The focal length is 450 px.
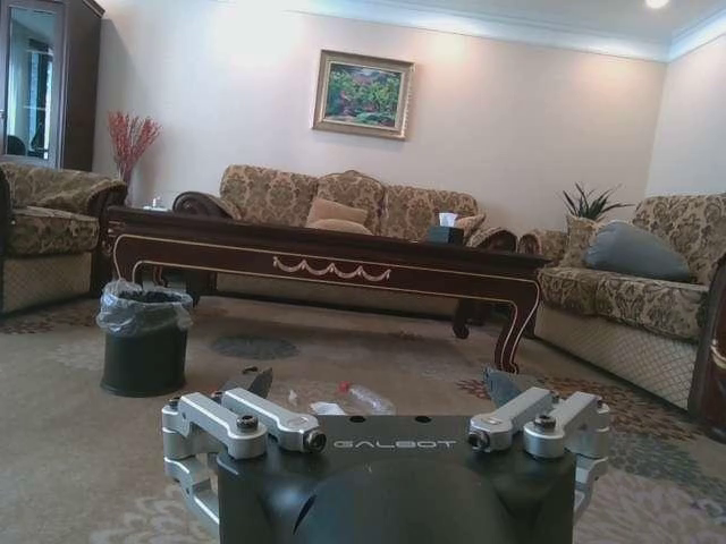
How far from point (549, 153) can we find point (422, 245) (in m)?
2.826

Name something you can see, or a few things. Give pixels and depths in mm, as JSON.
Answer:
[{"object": "black trash bin", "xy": [144, 339], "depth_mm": 1192}, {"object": "long dark table", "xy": [329, 258], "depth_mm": 1724}]

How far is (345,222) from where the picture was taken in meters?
3.028

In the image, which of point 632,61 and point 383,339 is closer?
point 383,339

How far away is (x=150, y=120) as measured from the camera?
3691 millimetres

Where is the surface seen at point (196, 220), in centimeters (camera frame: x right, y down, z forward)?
(-58.8, -19.9, 162.6)

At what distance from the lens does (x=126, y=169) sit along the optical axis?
3.566 metres

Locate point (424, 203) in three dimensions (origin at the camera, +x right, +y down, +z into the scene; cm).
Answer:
(53.6, -56.6, 353.3)

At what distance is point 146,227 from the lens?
1676 mm

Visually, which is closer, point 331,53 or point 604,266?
point 604,266

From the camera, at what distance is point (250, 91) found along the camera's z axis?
372.6 centimetres

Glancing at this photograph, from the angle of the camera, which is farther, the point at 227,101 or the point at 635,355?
the point at 227,101

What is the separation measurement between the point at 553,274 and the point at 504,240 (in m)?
0.622

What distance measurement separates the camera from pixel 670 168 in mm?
3674

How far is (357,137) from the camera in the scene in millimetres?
3791

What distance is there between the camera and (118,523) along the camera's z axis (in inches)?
28.11

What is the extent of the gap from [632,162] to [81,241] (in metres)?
4.241

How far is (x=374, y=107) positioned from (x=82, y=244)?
255.9cm
